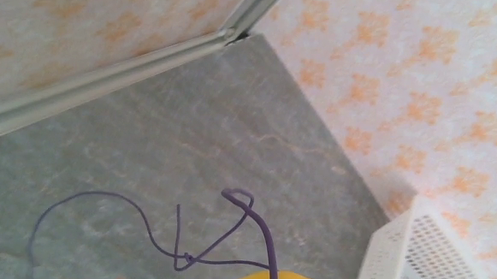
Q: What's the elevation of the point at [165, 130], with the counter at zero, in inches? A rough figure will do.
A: 0 inches.
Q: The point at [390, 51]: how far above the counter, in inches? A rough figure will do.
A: 6 inches.
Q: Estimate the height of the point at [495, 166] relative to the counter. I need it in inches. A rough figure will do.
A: 8 inches.
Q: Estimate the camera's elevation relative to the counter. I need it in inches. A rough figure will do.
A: 14 inches.
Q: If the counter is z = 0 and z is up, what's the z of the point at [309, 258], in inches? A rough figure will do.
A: 0 inches.
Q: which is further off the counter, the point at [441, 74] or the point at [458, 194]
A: The point at [441, 74].
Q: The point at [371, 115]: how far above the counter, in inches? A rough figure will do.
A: 3 inches.
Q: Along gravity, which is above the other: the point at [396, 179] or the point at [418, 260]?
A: The point at [396, 179].
